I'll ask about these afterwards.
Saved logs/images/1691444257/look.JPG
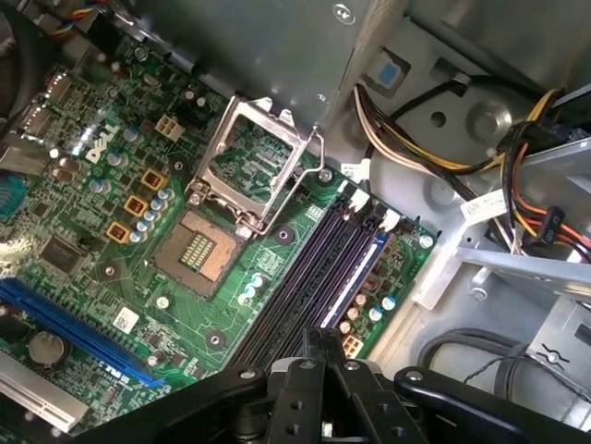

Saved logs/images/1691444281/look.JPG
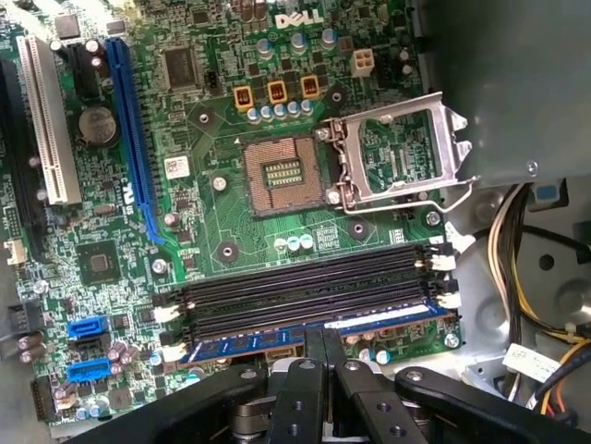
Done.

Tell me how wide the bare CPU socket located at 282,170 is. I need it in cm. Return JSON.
{"estimate_cm": 3.9}
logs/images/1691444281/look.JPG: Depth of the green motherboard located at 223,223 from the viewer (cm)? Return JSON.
{"estimate_cm": 20.6}
